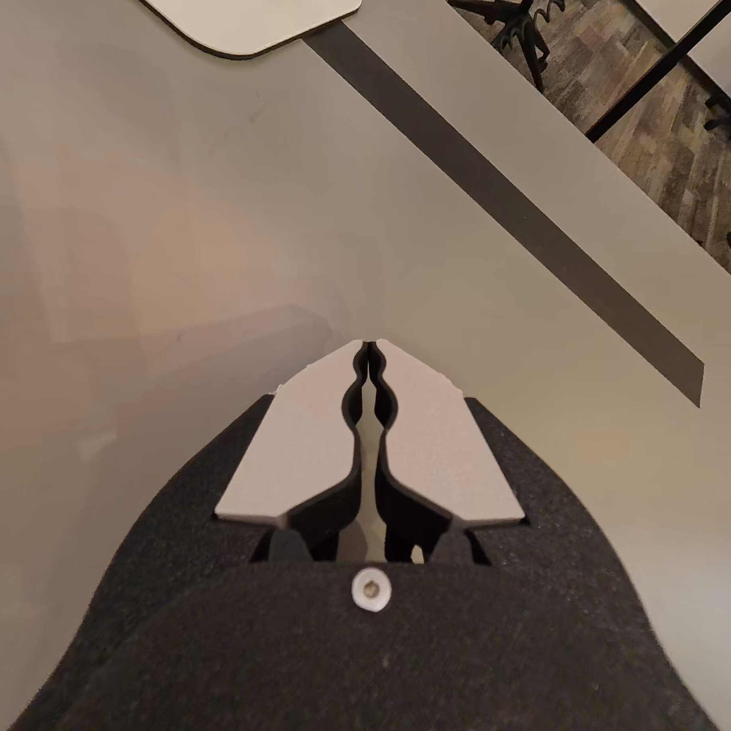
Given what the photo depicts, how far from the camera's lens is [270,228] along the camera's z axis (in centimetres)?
17.3

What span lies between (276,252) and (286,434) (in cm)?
12.1

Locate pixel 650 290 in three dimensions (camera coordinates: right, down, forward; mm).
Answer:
(245, -65, 272)

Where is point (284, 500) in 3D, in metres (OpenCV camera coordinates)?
(-0.017, 0.028, 0.066)

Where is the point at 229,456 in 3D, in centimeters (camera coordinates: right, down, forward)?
(-3.2, 2.1, 7.5)

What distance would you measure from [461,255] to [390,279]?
0.06 metres

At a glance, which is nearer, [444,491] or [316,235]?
[444,491]

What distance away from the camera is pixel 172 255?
152 millimetres

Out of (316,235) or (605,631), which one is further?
(316,235)

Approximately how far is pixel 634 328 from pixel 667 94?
3.70 metres

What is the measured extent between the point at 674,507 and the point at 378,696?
0.27 meters

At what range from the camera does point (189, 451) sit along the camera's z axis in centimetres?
13.0

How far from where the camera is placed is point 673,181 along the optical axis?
6.730 feet

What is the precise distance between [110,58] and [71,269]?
127 millimetres

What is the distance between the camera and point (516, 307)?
21.5 centimetres

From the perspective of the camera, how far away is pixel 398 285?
0.19m

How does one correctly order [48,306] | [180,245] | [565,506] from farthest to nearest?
[180,245]
[48,306]
[565,506]

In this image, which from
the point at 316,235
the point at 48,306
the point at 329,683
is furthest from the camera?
the point at 316,235

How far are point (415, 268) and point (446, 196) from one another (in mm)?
71

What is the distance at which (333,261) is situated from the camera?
179mm

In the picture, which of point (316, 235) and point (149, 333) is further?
point (316, 235)

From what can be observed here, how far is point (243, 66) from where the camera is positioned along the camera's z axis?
0.655 feet

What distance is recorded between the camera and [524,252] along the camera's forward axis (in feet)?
0.77
